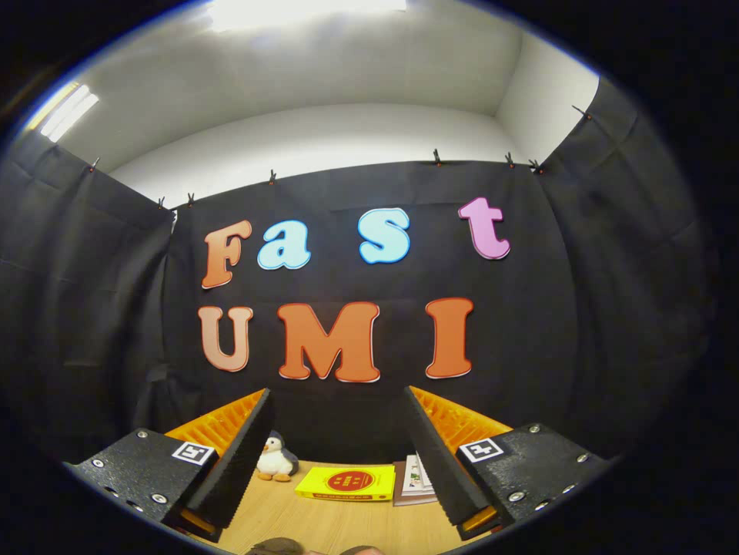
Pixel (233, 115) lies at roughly 2.01 metres from the camera.
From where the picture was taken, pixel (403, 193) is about 0.97 metres away.
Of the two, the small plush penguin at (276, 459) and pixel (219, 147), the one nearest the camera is the small plush penguin at (276, 459).
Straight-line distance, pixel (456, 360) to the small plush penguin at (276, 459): 0.68 metres.
